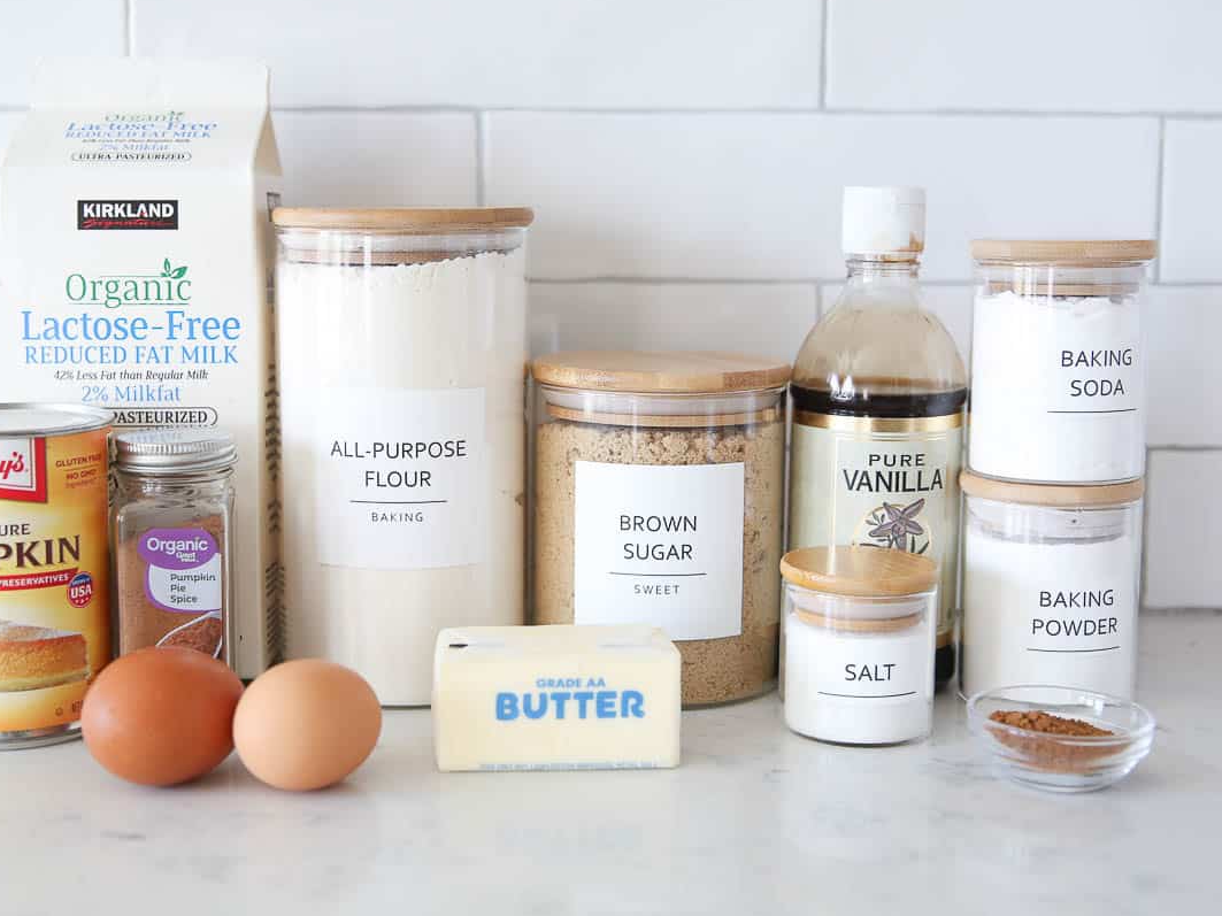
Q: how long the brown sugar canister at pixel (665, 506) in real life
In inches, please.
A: 5.2
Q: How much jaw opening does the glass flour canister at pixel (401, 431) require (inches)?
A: 3.5
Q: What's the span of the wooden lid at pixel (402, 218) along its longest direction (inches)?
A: 3.6
